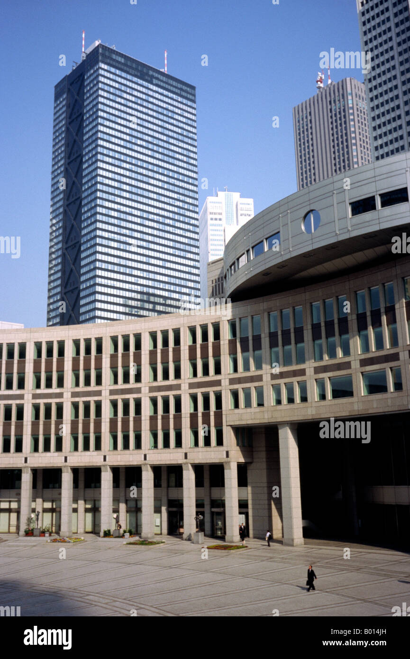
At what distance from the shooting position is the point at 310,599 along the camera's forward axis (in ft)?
110

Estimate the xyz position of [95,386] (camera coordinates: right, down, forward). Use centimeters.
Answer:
(-1232, 645, 6812)

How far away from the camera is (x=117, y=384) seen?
221 feet

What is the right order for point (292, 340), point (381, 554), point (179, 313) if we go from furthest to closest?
point (179, 313) → point (292, 340) → point (381, 554)

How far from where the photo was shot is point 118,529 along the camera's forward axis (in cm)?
6475

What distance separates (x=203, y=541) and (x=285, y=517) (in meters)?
9.68

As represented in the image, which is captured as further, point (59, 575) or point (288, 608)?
point (59, 575)

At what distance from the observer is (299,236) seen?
45.9 metres

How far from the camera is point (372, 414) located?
157 feet

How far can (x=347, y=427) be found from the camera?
5375 centimetres

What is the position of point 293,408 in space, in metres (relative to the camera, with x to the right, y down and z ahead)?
(7.90, 7.07, 53.72)

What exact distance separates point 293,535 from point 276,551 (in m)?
2.51

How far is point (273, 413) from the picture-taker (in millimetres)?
55312

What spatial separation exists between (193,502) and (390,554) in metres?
21.5

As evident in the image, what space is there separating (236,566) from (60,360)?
34382 millimetres

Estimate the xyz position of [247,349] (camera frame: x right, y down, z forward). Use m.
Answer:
(4.13, 1.93, 59.06)

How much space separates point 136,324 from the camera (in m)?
67.7

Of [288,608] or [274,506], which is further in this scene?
[274,506]

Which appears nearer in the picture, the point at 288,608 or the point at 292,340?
the point at 288,608

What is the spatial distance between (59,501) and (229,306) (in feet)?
105

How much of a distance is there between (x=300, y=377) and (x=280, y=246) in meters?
12.5

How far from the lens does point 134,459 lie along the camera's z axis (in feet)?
213
